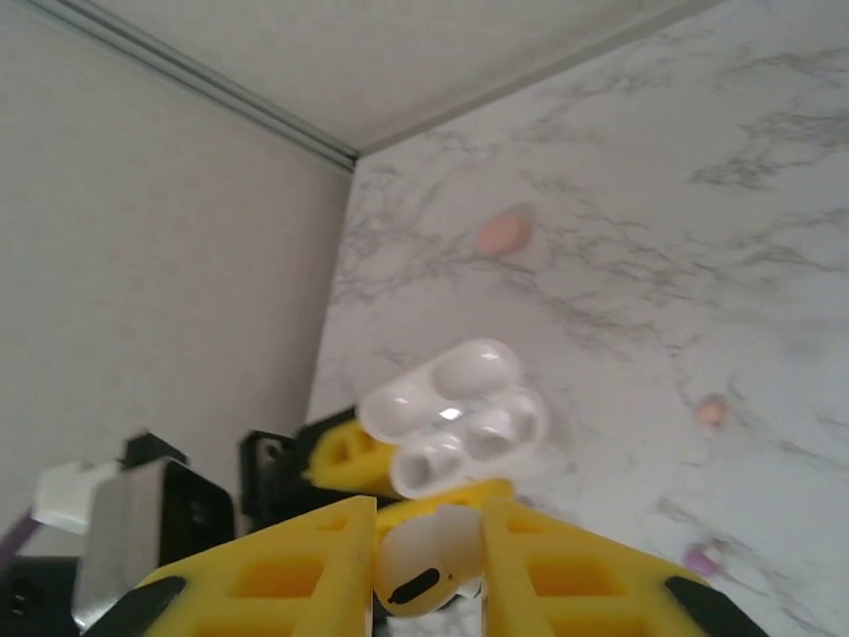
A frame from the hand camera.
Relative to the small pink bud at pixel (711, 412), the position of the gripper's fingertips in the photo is lower.
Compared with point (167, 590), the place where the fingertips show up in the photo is higher.
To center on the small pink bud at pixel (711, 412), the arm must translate right.
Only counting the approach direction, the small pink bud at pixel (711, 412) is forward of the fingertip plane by 257 mm.
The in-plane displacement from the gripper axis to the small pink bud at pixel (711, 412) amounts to 214 mm to the right and 160 mm down.
